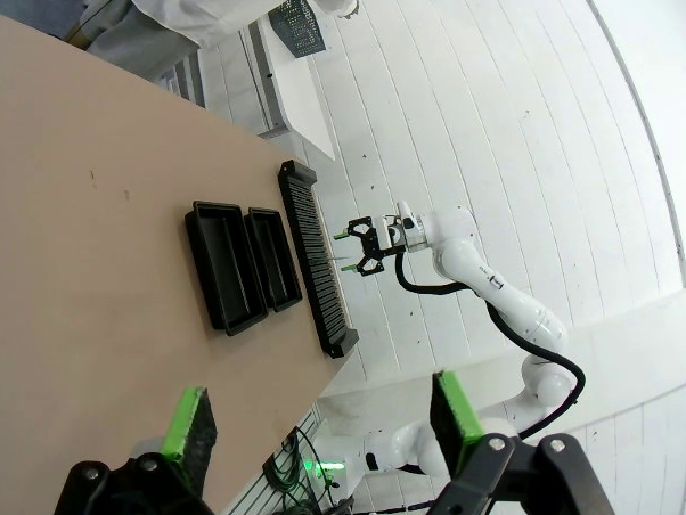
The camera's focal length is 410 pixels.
* **depth reading for the point at (663, 415) (cm):** 167
* **the point at (443, 308) depth value (cm):** 206
* **sensor-to-point at (346, 508) distance (cm):** 106
* **the point at (386, 457) distance to camera (cm):** 98
* **depth of the point at (295, 374) (cm):** 76
* **camera depth of the point at (465, 95) (cm):** 205
* **the point at (465, 95)–the point at (663, 415) distance (cm):** 211
* **the point at (226, 113) camera range (cm):** 234
